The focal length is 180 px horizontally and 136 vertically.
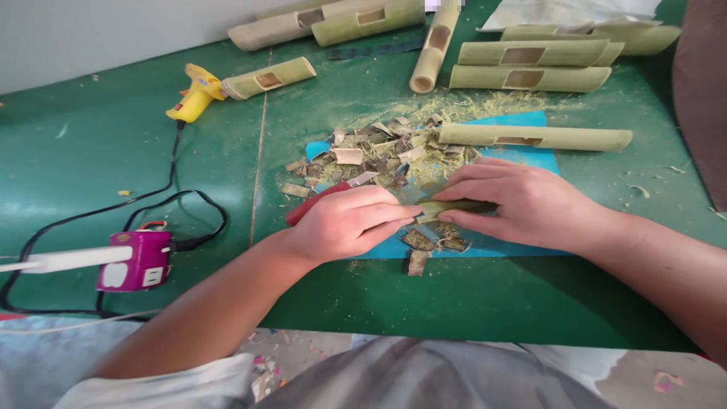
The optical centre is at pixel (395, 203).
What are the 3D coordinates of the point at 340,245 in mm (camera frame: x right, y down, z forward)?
(-44, 45, 148)

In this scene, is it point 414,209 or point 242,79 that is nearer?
point 414,209

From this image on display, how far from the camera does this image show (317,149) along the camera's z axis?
0.832ft

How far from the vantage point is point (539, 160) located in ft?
0.666

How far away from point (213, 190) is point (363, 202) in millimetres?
278

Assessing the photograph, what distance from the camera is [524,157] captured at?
0.206m

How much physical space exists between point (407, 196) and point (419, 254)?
87mm

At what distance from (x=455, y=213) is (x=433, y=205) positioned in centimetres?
2.5

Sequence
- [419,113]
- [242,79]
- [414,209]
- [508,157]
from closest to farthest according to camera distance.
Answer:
[414,209] < [508,157] < [419,113] < [242,79]

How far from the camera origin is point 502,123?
21.6 cm

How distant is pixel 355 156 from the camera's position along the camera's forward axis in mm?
233

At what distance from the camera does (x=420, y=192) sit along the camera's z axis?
0.719ft

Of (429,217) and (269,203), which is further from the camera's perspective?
(269,203)

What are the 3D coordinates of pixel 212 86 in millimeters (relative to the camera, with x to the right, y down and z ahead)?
(-289, -245, 293)

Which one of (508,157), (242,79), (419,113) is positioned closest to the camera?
(508,157)

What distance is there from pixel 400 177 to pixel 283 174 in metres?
0.168

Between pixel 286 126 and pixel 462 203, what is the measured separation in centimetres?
28.9

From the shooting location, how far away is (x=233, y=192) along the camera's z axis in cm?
27.1

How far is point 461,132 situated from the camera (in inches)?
7.85

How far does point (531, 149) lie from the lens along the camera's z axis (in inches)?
8.15

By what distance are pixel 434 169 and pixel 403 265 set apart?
15.3 centimetres

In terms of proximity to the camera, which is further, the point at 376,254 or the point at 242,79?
the point at 242,79

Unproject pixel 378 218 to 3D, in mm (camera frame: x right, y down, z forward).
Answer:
(-14, 16, 150)
